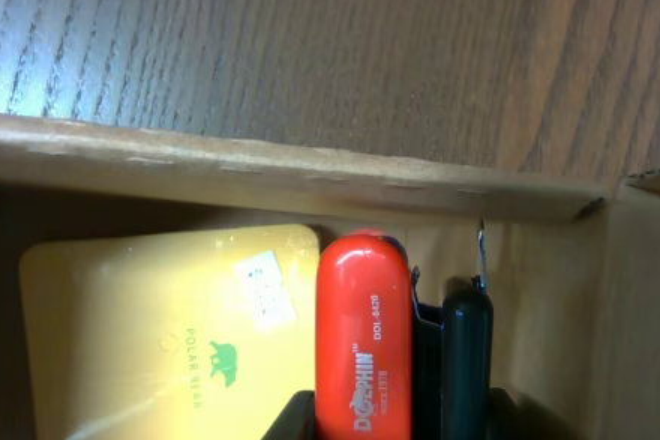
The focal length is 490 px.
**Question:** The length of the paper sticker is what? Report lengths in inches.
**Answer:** That's around 0.8 inches.

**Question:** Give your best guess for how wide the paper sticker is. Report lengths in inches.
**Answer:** About 0.4 inches across.

